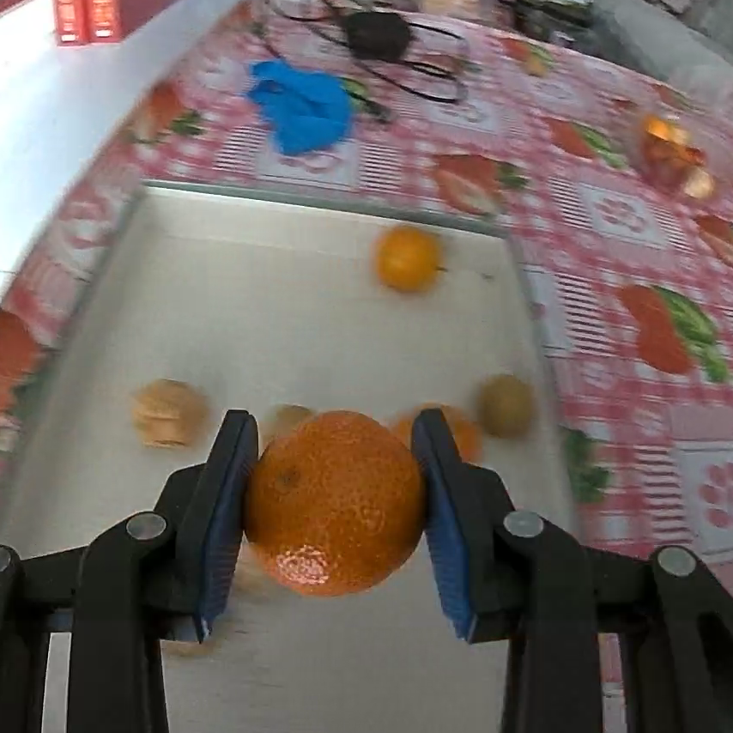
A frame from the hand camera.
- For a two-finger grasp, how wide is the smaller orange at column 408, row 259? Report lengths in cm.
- 3.8 centimeters.
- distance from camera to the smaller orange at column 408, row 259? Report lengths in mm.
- 268 millimeters.
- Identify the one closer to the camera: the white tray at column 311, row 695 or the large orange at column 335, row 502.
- The large orange.
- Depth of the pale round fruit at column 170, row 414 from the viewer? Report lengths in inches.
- 7.5 inches.
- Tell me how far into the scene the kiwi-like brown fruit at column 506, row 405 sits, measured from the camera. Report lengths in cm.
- 21.6 centimeters.
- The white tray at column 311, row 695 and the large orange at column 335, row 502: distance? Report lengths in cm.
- 11.3 centimeters.
